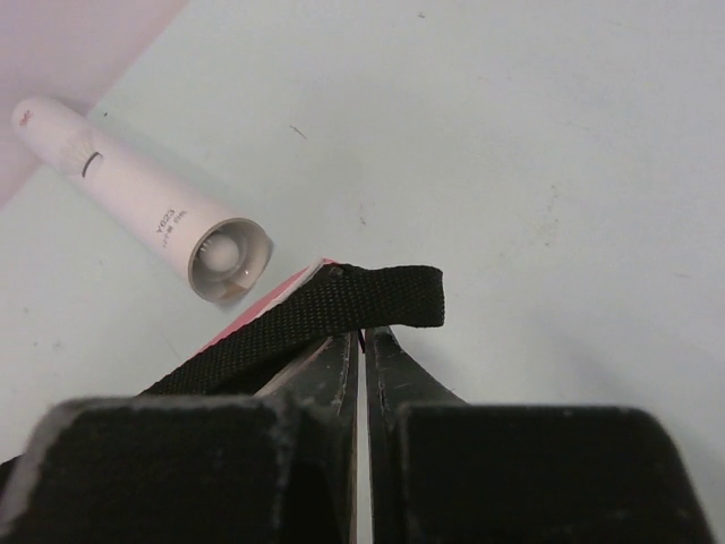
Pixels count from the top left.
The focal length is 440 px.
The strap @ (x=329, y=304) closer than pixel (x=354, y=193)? Yes
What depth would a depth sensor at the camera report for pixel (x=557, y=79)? About 29.4cm
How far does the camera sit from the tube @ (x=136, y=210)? About 33.8cm
